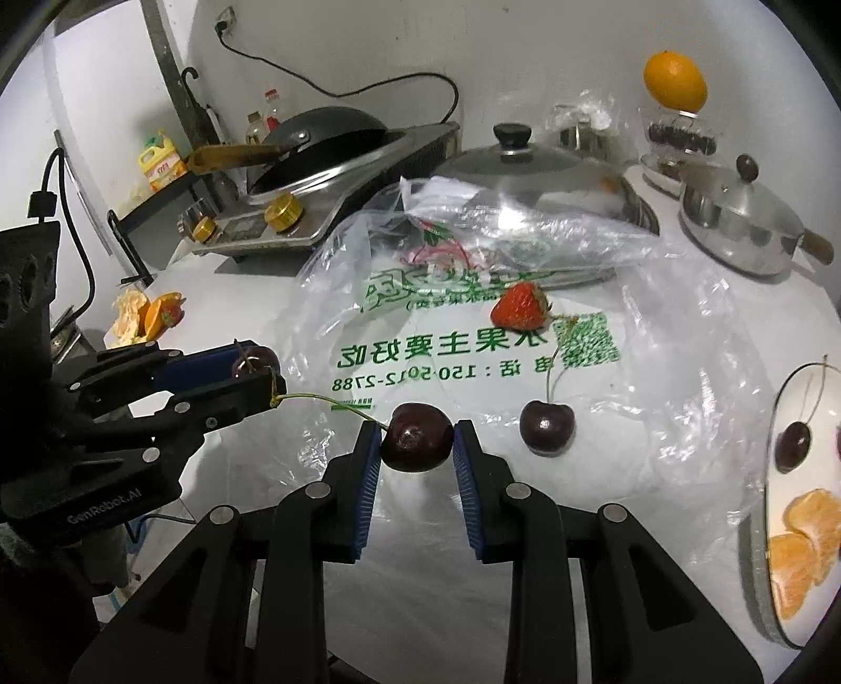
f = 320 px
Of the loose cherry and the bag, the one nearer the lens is the loose cherry.
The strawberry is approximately 3.5 centimetres in width.
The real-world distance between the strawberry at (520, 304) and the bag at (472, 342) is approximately 4.4 centimetres.
